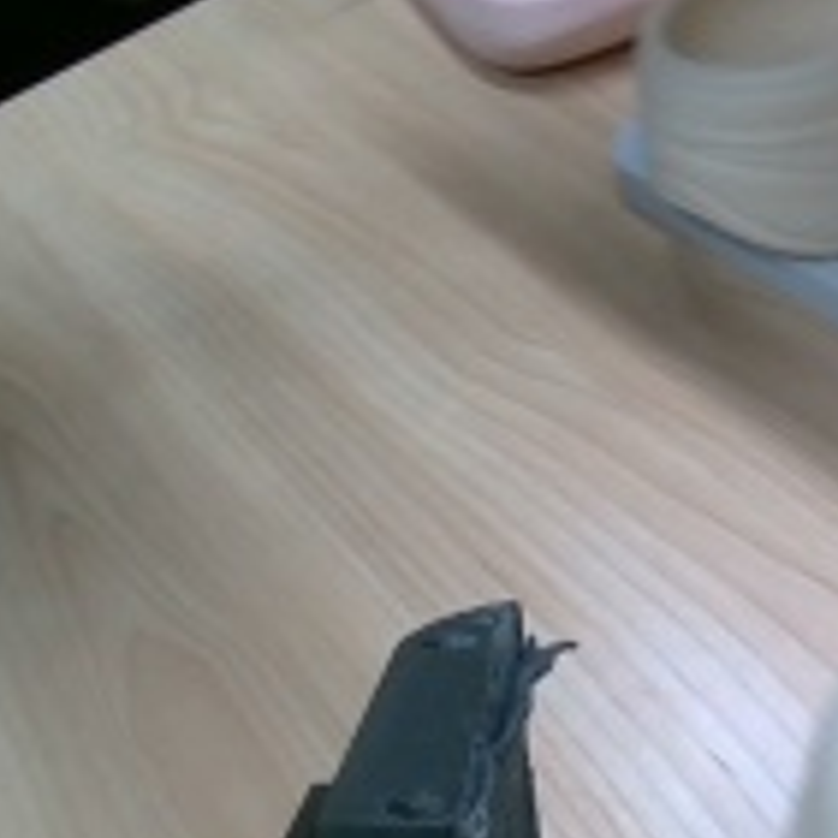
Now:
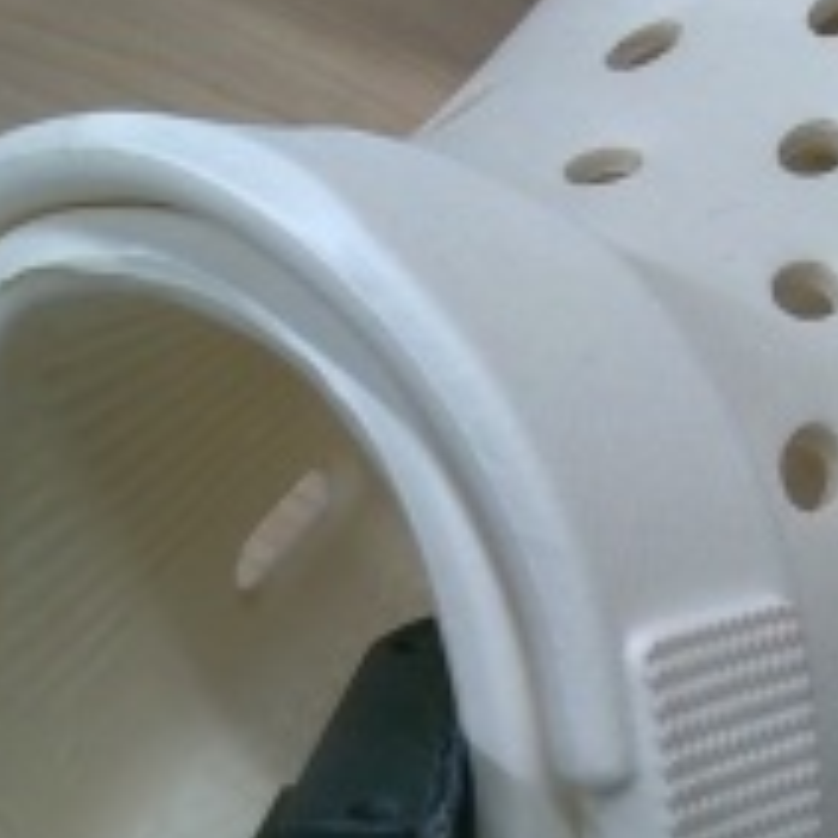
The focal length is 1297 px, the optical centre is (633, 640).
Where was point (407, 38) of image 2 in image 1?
[589, 280]
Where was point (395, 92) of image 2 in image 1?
[570, 316]
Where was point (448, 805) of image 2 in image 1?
on the gripper
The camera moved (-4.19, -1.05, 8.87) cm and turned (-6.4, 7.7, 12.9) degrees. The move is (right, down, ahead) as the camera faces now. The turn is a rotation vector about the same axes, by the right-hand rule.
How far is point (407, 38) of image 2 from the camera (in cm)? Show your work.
Same point in image 1: (589, 280)
Lens distortion: small
With the camera's turn undone = (589, 280) rotated by (6.4, -7.7, -12.9) degrees = (307, 152)
Shift in y = 152 - 38 = 114 px
Pixels from centre = 152 - 640 = -488 px
Depth = (focal length × move down - pixels from centre × move ahead) / shift = (1297 × (-1.05) - (-488) × 8.87) / 114 = (-1361.85 - (-4328.56)) / 114 = 2966.71 / 114 = 26.0 cm
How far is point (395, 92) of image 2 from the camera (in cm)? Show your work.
Same point in image 1: (570, 316)
Lens distortion: small
With the camera's turn undone = (570, 316) rotated by (6.4, -7.7, -12.9) degrees = (297, 194)
Shift in y = 194 - 92 = 102 px
Pixels from centre = 194 - 640 = -446 px
Depth = (focal length × move down - pixels from centre × move ahead) / shift = (1297 × (-1.05) - (-446) × 8.87) / 102 = (-1361.85 - (-3956.02)) / 102 = 2594.17 / 102 = 25.4 cm
